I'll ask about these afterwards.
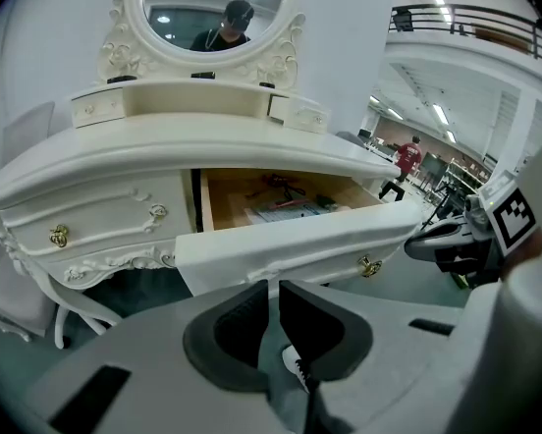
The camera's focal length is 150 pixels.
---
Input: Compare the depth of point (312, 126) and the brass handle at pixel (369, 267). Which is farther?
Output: point (312, 126)
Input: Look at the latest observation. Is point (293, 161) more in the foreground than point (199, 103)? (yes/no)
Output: yes
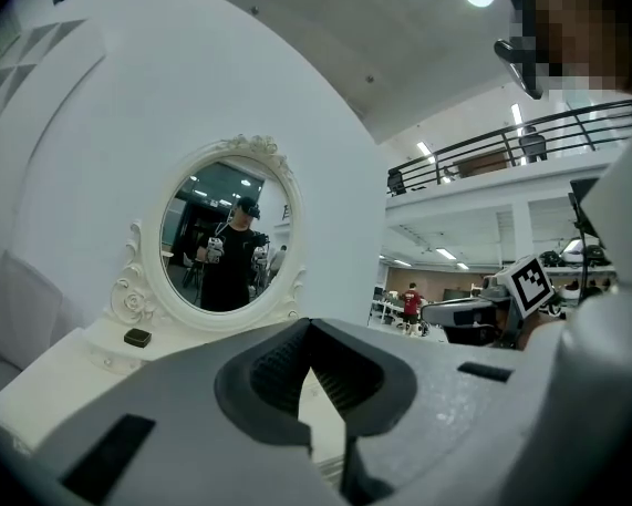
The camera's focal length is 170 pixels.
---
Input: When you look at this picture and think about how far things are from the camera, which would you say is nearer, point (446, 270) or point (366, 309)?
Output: Point (366, 309) is closer.
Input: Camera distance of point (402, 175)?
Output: 327.7 centimeters from the camera.
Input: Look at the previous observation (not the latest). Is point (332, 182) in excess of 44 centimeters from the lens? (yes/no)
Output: no
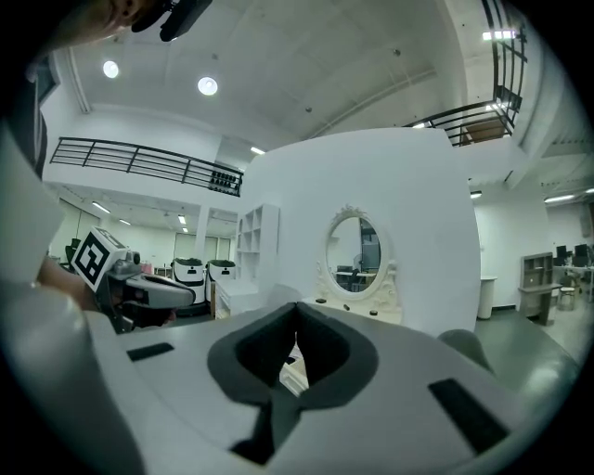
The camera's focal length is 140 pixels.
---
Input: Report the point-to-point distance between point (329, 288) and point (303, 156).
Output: Estimated: 160.3 centimeters.
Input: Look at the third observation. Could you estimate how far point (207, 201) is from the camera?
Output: Maybe 318.3 centimeters.
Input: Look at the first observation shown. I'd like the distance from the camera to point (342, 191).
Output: Roughly 32.7 centimeters.
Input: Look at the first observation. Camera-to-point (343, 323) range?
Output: Looks like 5.5 centimeters.
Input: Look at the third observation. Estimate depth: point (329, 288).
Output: Depth: 106.9 centimeters.
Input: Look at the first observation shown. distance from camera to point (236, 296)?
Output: About 8.2 centimeters.
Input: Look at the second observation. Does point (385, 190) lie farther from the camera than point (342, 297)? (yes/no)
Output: yes
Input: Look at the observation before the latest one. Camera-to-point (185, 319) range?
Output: The camera is 42.0 centimeters from point (185, 319).
